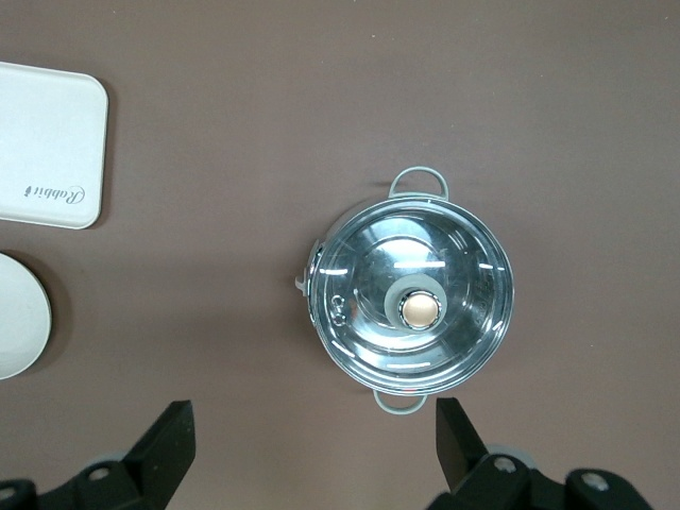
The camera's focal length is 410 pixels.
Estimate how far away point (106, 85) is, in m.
0.580
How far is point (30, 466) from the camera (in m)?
0.645
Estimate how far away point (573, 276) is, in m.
0.611
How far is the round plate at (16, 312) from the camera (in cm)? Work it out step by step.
Real size ~ 15.4 cm
Edge pixels: (26, 267), (26, 369)
Apparent size = 369 - 267 = 102 px
Depth = focal length * real size / apparent size = 410 * 15.4 / 102 = 61.9 cm
